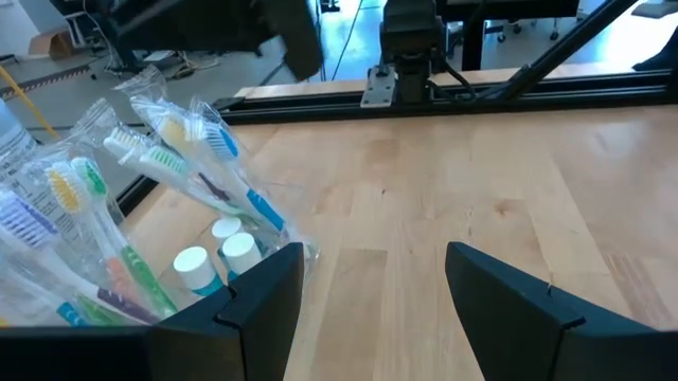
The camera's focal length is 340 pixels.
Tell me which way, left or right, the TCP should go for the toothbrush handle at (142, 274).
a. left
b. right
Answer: a
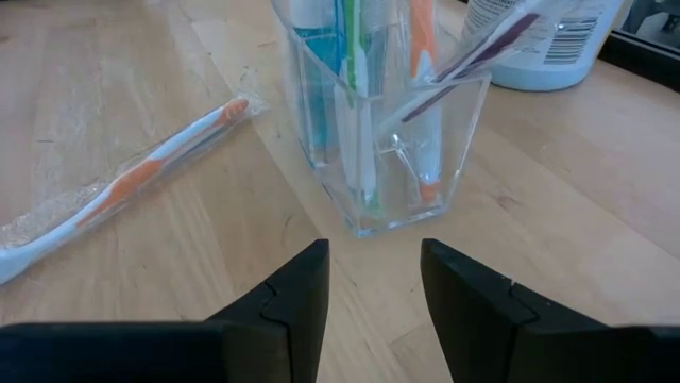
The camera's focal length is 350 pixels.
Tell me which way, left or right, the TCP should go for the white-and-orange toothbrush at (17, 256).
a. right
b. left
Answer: b
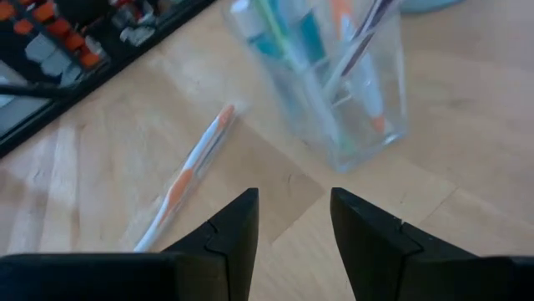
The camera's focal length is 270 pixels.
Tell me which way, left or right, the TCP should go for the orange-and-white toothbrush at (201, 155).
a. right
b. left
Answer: b
